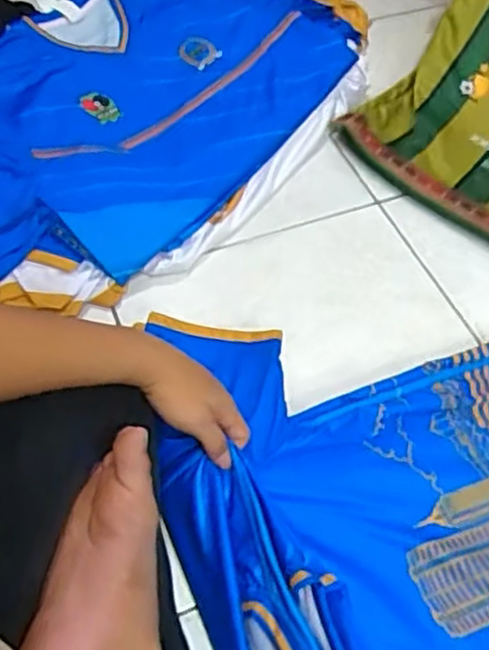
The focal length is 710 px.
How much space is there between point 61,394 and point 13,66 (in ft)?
1.995

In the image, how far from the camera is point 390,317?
880 millimetres

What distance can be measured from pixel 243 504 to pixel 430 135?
68.8 centimetres

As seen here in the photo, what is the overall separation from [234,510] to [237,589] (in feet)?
0.221

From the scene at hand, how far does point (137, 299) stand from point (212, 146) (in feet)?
0.873

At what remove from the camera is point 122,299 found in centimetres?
87.6

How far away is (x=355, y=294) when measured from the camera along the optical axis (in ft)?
2.962

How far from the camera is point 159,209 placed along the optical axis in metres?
0.916

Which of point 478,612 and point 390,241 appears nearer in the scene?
point 478,612

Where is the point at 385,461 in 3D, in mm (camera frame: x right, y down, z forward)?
(150, 145, 775)

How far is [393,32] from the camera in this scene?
50.46 inches

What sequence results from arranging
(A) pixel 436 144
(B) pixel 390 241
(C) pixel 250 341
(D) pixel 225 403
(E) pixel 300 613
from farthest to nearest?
(A) pixel 436 144 → (B) pixel 390 241 → (C) pixel 250 341 → (D) pixel 225 403 → (E) pixel 300 613

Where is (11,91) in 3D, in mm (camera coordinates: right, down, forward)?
(-338, -338, 991)

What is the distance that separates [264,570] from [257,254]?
42.6 centimetres

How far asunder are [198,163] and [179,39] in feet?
0.891

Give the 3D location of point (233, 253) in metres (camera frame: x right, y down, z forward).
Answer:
(-0.015, -0.095, 0.931)

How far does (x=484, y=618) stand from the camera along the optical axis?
27.68 inches

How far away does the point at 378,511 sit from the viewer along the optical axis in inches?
29.71

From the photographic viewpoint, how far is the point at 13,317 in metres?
0.569

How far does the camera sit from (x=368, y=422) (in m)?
0.783

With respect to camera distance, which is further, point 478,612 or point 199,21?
point 199,21

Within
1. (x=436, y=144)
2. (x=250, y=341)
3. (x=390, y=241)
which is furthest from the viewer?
(x=436, y=144)
